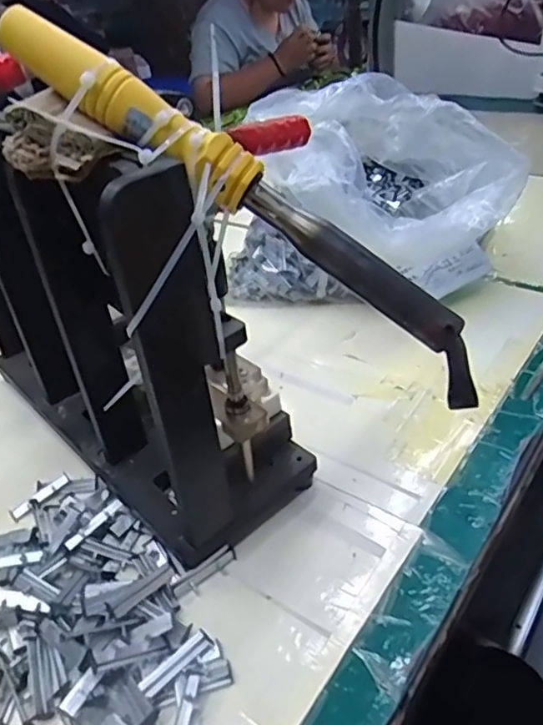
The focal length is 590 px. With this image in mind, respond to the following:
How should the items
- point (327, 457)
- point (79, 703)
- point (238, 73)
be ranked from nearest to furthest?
point (79, 703)
point (327, 457)
point (238, 73)

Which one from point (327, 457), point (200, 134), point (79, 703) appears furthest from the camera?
point (327, 457)

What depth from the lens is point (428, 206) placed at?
0.580 meters

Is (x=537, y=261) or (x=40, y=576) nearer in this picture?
(x=40, y=576)

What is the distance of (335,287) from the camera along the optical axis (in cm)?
57.8

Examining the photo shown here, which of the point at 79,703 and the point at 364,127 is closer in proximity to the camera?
the point at 79,703

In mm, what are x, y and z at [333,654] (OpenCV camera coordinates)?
(32, 150, 309)

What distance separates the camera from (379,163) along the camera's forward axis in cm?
64.2

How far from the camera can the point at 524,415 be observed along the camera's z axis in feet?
1.429

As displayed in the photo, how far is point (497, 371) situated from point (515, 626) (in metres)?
0.651

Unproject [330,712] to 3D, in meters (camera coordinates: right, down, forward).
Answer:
(0.028, 0.167, 0.287)

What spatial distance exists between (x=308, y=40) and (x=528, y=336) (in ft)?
4.638

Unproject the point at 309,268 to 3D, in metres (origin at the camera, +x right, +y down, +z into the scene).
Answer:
(0.037, -0.092, 0.568)

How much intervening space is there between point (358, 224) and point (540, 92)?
0.803 metres

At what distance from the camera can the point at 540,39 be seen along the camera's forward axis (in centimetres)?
105.4

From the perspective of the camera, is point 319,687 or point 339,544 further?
point 339,544

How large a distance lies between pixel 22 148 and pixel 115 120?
42 mm

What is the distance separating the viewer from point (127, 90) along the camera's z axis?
245 millimetres

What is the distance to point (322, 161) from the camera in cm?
52.1

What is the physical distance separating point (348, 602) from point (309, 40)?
1648 millimetres

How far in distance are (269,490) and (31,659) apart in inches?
6.26

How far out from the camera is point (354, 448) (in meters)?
0.426

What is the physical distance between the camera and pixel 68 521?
385mm
